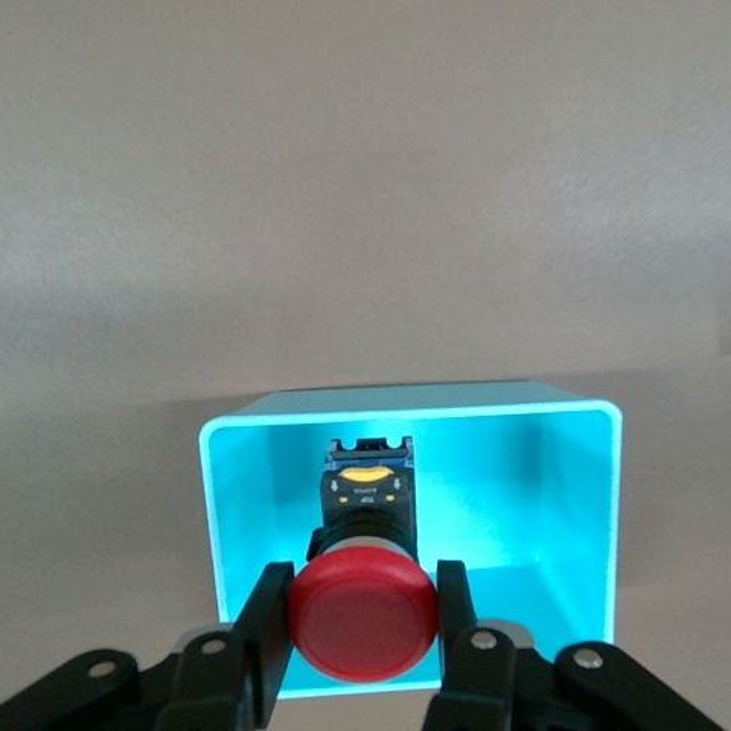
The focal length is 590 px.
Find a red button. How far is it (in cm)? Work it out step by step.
Location: (361, 600)
Edges: (362, 547), (362, 681)
Size in the image = 681 - 547 = 134 px
Real size ≈ 3.2 cm
Depth = focal length · real size / size in the image = 590 · 3.2 / 134 = 14.1 cm
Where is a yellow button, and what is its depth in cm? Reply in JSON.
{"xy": [355, 472], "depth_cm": 17.1}
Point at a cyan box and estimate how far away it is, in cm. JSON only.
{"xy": [517, 457], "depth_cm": 27.6}
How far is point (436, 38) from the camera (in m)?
0.242
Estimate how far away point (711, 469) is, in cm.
28.4
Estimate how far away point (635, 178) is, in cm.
25.7
